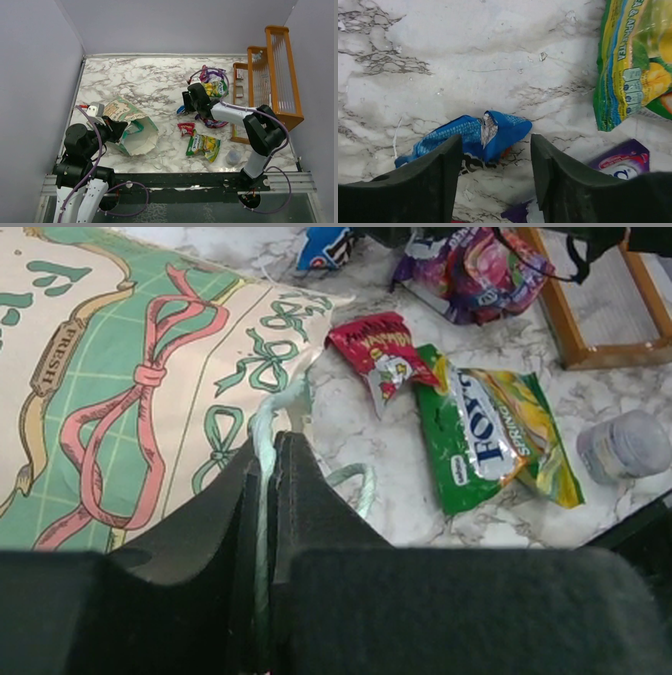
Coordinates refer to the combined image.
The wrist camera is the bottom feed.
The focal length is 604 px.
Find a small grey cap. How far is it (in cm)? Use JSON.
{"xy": [625, 445], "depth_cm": 53.2}
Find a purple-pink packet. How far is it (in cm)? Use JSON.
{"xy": [482, 277], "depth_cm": 53.2}
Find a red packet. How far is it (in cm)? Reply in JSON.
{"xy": [381, 346], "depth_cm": 46.7}
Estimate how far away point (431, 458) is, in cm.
47.2
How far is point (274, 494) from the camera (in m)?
0.103
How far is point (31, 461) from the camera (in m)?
0.155
